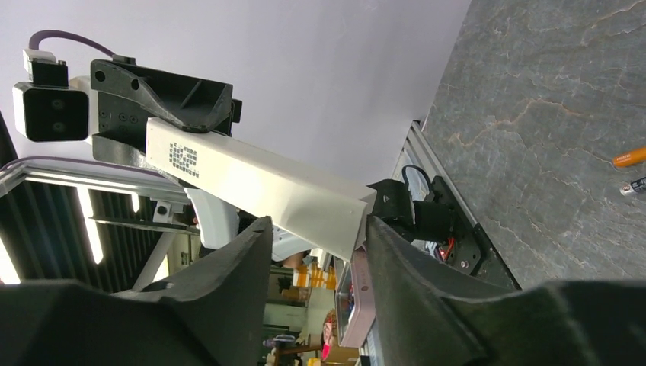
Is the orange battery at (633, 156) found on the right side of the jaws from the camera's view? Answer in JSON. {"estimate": true}
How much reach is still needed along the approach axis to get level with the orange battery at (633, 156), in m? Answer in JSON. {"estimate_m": 0.102}
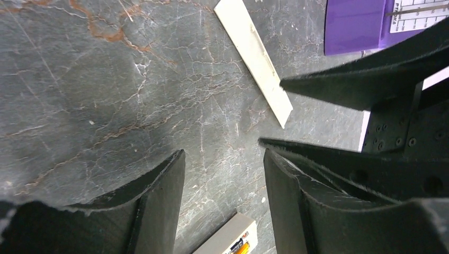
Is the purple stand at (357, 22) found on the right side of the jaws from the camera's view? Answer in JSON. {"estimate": true}
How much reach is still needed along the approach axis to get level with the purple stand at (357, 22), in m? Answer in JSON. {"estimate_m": 0.206}
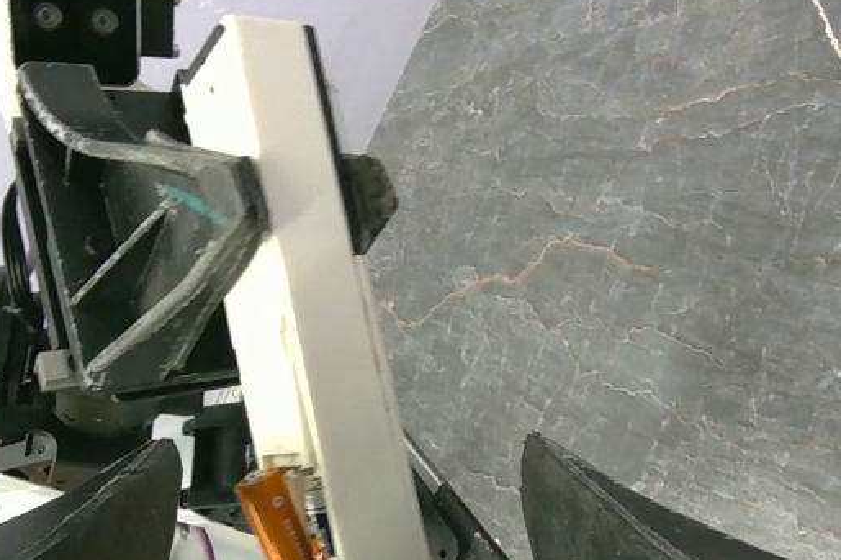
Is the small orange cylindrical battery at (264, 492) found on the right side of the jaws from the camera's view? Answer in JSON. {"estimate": false}
